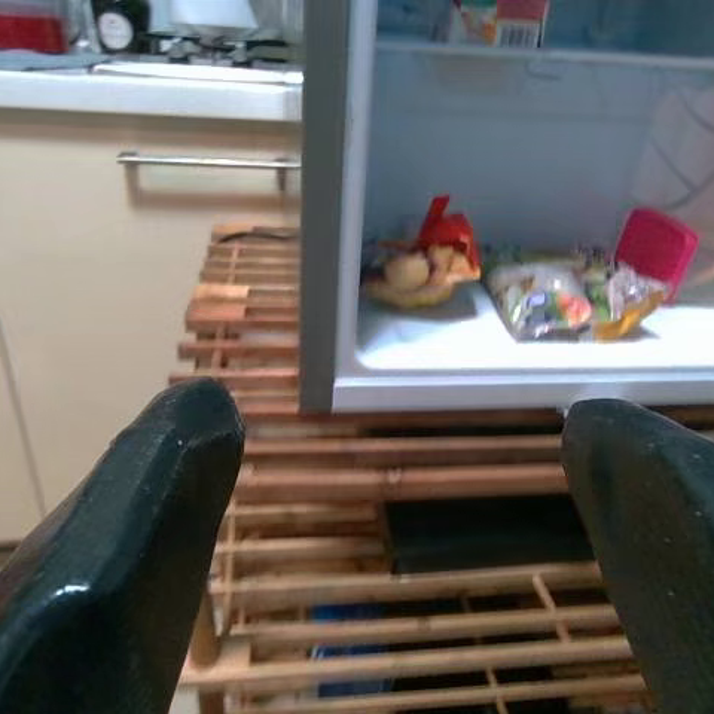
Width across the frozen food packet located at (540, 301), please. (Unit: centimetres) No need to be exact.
7 centimetres
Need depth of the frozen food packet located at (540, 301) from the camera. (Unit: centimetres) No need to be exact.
44 centimetres
